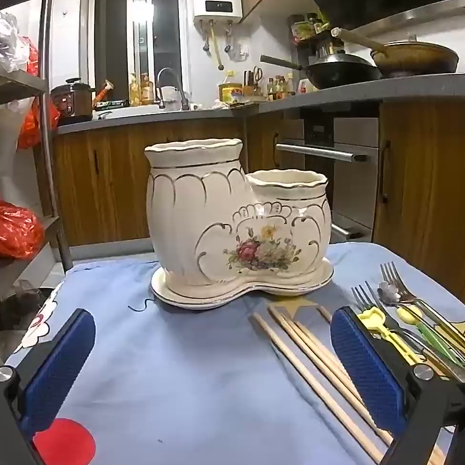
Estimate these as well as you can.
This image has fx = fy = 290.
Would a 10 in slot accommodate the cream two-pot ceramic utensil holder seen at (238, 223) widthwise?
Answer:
yes
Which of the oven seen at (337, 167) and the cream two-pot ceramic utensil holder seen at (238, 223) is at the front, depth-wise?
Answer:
That's the cream two-pot ceramic utensil holder.
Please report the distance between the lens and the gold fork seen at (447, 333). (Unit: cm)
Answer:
Somewhere near 18.5 cm.
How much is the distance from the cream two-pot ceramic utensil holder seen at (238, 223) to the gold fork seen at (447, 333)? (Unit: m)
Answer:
About 0.218 m.
